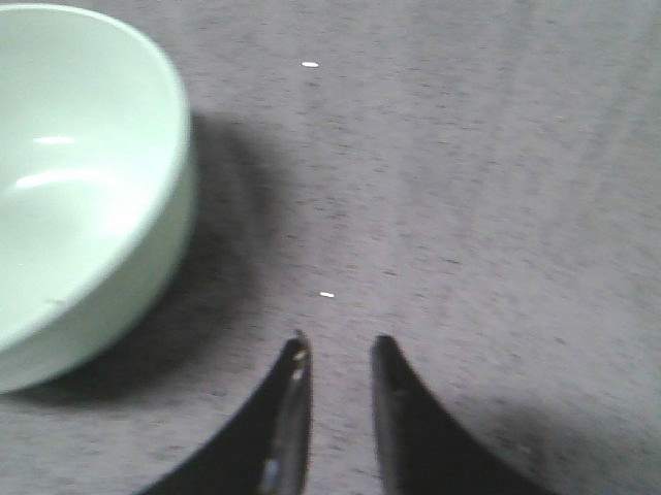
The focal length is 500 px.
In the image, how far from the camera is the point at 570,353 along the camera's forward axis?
0.251 meters

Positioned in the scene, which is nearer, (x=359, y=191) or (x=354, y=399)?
(x=354, y=399)

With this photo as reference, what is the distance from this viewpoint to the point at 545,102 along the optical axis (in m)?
0.350

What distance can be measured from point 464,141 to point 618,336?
0.148 meters

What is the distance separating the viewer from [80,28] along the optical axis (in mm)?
251

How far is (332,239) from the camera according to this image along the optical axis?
29.3cm

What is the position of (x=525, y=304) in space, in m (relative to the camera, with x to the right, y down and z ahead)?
(0.100, 0.036, 0.266)

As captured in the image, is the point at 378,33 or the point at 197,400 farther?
the point at 378,33

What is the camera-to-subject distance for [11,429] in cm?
23.9

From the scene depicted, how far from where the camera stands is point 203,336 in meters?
0.262

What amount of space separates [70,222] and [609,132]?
34.0 centimetres

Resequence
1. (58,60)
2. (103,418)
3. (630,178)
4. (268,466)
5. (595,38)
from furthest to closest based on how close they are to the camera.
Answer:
(595,38) → (630,178) → (58,60) → (103,418) → (268,466)

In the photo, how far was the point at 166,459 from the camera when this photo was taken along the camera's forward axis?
9.03 inches

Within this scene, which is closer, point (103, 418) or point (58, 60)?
point (103, 418)

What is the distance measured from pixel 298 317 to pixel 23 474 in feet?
0.466

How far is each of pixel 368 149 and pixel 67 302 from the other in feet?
0.690

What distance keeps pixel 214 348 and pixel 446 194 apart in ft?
0.531

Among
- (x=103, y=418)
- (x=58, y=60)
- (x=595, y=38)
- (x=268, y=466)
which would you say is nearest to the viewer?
(x=268, y=466)

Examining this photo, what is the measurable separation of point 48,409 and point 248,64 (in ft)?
0.873

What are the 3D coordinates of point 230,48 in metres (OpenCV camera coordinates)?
(-0.081, -0.147, 0.396)

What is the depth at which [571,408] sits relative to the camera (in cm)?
23.6

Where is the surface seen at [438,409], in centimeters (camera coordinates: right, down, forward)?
(1.7, 2.8, 8.3)

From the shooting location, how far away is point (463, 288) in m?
0.273
